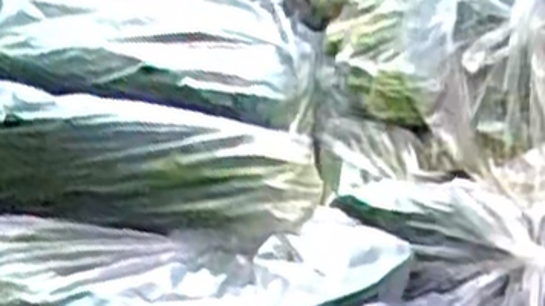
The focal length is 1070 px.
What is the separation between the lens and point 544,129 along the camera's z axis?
1.146 m

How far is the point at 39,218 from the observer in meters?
0.854

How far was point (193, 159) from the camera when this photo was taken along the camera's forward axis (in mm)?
922

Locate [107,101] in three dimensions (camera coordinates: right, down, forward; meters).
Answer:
(-0.139, -0.043, 0.909)

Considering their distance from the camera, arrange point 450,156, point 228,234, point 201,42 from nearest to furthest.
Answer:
1. point 228,234
2. point 201,42
3. point 450,156

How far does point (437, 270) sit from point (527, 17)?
1.039ft

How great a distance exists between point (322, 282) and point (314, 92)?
44.5 cm

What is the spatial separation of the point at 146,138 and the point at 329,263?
0.615 feet

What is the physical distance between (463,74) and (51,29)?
1.554 feet

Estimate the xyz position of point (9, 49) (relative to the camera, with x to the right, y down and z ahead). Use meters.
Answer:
(-0.228, -0.090, 0.933)

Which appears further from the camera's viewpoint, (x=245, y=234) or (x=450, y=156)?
(x=450, y=156)

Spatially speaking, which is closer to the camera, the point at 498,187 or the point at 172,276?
the point at 172,276

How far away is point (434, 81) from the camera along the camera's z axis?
122.8cm

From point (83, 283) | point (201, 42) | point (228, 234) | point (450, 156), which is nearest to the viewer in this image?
point (83, 283)

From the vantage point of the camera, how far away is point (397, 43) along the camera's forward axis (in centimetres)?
127.0

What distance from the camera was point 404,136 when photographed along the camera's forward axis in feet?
4.062

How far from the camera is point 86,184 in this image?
2.870ft

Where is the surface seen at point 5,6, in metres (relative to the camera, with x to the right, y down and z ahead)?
(-0.242, -0.132, 0.973)

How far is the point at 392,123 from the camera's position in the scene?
1230 millimetres

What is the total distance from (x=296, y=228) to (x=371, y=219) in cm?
15.6

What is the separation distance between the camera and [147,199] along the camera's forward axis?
0.900 meters

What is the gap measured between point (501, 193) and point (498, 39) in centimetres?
18.5

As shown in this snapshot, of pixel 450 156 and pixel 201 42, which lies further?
pixel 450 156
